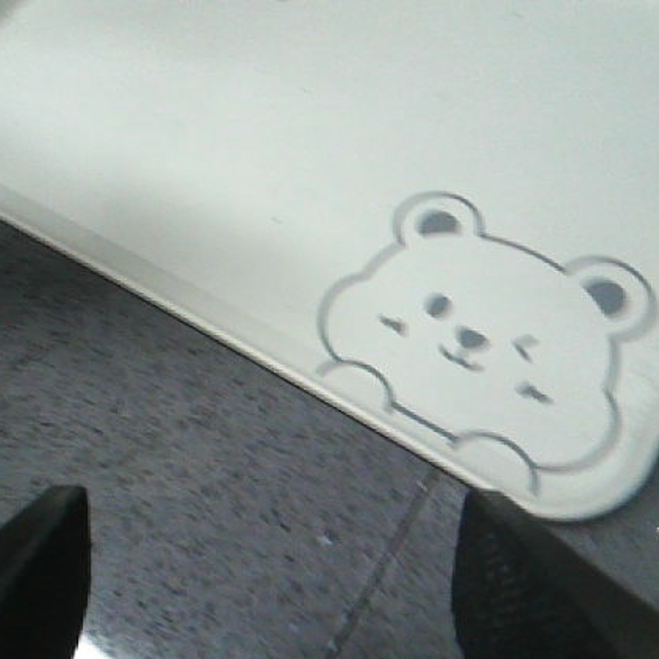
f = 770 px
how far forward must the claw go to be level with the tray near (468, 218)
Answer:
224 mm
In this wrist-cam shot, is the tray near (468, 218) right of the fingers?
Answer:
Yes
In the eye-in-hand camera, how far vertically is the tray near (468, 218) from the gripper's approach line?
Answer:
Up: 6 mm
